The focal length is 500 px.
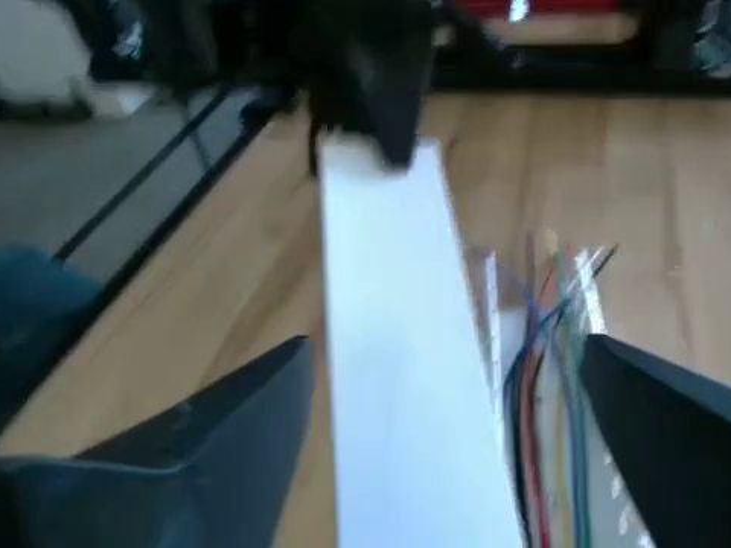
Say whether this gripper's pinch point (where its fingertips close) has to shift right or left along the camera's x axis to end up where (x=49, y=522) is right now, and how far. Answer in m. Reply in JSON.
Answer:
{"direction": "left", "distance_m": 0.043}

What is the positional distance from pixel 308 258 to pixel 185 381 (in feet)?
0.371

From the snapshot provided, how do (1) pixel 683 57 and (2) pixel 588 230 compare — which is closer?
(2) pixel 588 230

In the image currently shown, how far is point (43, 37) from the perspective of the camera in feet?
7.911

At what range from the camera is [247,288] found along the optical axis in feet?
1.116

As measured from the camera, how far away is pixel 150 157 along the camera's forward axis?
2194mm

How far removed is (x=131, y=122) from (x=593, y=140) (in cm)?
255.9

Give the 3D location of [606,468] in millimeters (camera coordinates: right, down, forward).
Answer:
(110, 88, 214)

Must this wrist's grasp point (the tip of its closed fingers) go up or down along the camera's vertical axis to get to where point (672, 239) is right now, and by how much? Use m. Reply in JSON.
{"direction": "up", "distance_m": 0.041}

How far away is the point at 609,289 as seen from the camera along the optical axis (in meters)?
0.282

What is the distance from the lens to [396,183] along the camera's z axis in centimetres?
19.5

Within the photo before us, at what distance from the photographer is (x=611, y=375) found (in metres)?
0.090

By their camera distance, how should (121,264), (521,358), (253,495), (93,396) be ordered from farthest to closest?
(121,264), (93,396), (521,358), (253,495)

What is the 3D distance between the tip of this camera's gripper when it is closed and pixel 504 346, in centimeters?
17.3

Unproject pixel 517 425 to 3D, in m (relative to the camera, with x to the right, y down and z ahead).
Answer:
(0.075, 0.075, 0.237)

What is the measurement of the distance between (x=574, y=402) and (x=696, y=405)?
0.186 metres

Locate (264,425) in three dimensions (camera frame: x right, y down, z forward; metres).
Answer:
(-0.015, 0.023, 0.077)

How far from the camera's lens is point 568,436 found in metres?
0.228

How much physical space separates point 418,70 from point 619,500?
0.682 ft

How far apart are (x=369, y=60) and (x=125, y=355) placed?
0.766 ft

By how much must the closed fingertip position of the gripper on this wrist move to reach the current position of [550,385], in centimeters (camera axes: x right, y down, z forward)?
(7.7, 3.9, 14.0)

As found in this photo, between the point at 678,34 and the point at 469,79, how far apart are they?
0.589 feet

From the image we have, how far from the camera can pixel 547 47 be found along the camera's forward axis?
466mm

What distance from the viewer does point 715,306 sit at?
10.24 inches

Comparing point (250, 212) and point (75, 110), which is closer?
point (250, 212)

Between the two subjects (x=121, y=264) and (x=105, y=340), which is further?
(x=121, y=264)

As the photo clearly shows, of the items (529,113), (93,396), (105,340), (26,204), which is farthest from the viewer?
(26,204)
